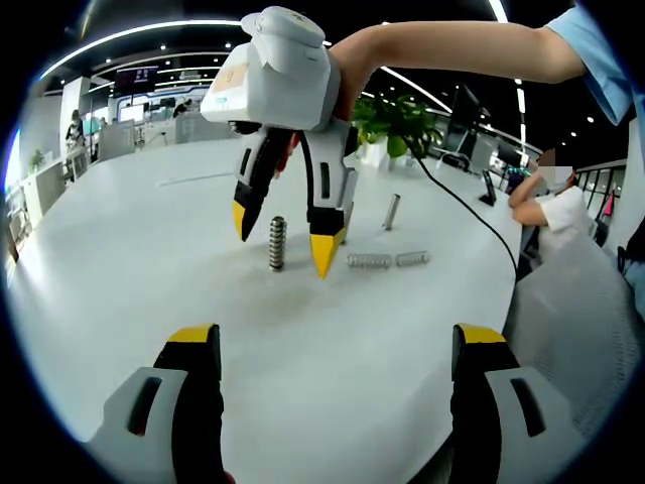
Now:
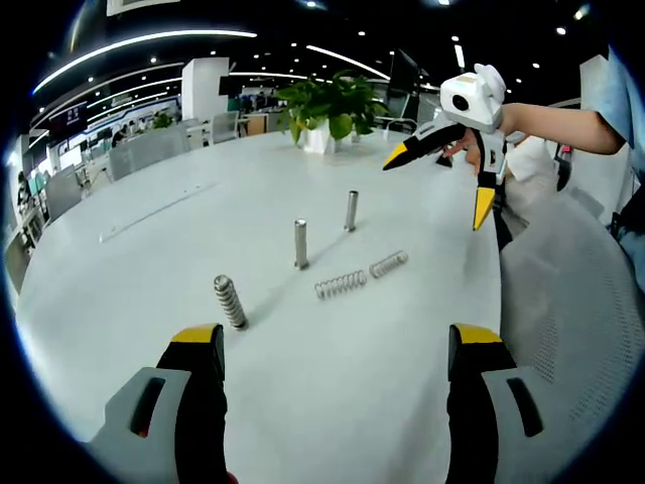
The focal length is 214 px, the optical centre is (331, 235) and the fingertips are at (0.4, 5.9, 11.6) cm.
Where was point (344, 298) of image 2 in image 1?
[369, 272]
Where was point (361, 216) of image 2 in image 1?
[399, 220]
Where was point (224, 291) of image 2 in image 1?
[278, 228]
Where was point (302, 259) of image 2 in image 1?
[341, 238]
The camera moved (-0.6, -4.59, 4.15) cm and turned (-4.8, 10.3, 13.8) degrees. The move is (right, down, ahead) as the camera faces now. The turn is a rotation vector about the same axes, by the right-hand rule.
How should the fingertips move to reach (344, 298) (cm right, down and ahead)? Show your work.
Match in image 1: (369, 272)
Lens distortion: small
Corrected for the turn = (369, 272) rotated by (4.8, -10.3, -13.8) degrees = (336, 248)
Disparity in y = 248 − 298 = -50 px
Pixels from centre = 248 − 235 = 13 px
Depth = (focal length × move down − pixels from centre × move ahead) ÷ disparity = (214 × (-4.59) − 13 × 4.15) ÷ (-50) = (-982.26 − 53.95) ÷ (-50) = -1036.21 ÷ (-50) = 20.7 cm
Right of the camera ≈ 1.3 cm
Down from the camera ≈ 6.3 cm
From the fingertips = (right, down, depth) − fingertips = (1.3, 6.3, 20.7) − (0.4, 5.9, 11.6) = (0.9, 0.4, 9.1) cm
Between the fingers? no
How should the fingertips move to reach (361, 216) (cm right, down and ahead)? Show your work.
Match in image 1: (399, 220)
Lens distortion: small
Corrected for the turn = (399, 220) rotated by (4.8, -10.3, -13.8) degrees = (352, 192)
Disparity in y = 192 − 216 = -24 px
Pixels from centre = 192 − 235 = -43 px
Depth = (focal length × move down − pixels from centre × move ahead) ÷ disparity = (214 × (-4.59) − (-43) × 4.15) ÷ (-24) = (-982.26 − (-178.45)) ÷ (-24) = -803.81 ÷ (-24) = 33.5 cm
Right of the camera = (x − centre x) × depth ÷ focal length = (361 − 331) × 33.5 ÷ 214 = 4.7 cm
Down from the camera = (y − centre y) × depth ÷ focal length = (216 − 235) × 33.5 ÷ 214 = -3.0 cm
From the fingertips = (right, down, depth) − fingertips = (4.7, -3.0, 33.5) − (0.4, 5.9, 11.6) = (4.3, -8.9, 21.9) cm
Between the fingers? no
